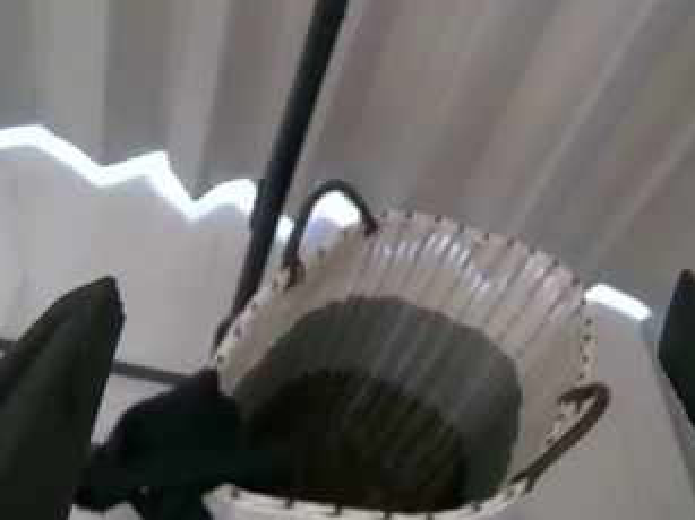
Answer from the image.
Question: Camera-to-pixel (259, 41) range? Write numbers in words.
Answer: One hundred twenty centimetres

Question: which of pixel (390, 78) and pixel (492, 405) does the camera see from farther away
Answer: Pixel (390, 78)

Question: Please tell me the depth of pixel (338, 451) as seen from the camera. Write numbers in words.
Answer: One hundred ten centimetres

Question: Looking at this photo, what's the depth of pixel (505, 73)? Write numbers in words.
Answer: One hundred twenty-three centimetres

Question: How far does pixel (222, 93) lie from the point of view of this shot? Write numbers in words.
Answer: One hundred twenty-six centimetres

